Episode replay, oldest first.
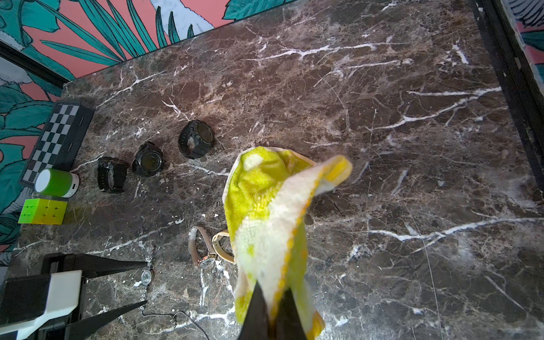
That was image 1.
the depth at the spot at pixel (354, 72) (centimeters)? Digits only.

35.2

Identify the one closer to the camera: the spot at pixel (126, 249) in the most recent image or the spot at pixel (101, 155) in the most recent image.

spot at pixel (126, 249) in the most recent image

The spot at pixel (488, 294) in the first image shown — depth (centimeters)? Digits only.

23.0

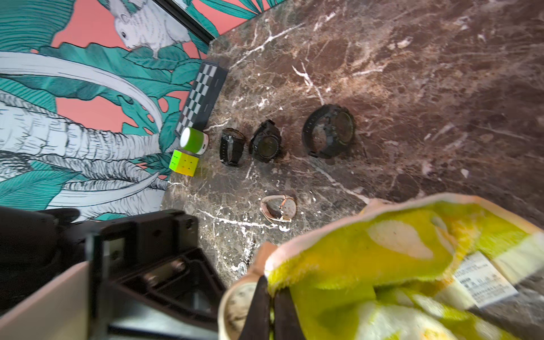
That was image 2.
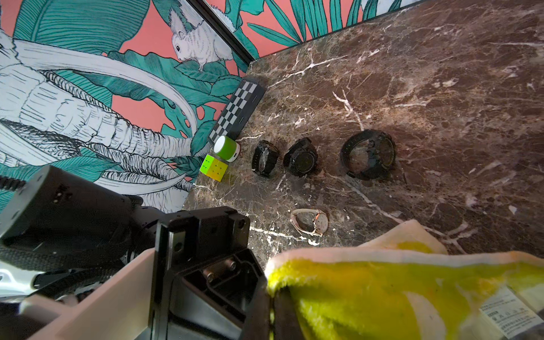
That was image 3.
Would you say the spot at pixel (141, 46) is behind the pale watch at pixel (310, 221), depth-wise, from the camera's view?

Yes.

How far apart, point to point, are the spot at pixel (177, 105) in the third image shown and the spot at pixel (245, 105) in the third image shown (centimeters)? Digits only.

26.8

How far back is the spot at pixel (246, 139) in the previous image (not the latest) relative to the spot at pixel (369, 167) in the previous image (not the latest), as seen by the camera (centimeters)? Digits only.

18.6

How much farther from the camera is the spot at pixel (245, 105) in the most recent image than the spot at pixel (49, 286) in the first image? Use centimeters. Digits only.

43.1

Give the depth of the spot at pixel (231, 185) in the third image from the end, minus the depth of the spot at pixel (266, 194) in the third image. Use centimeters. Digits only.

-9.8

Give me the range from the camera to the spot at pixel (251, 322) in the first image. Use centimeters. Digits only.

6.5

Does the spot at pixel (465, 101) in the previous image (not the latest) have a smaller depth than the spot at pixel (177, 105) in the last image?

Yes.

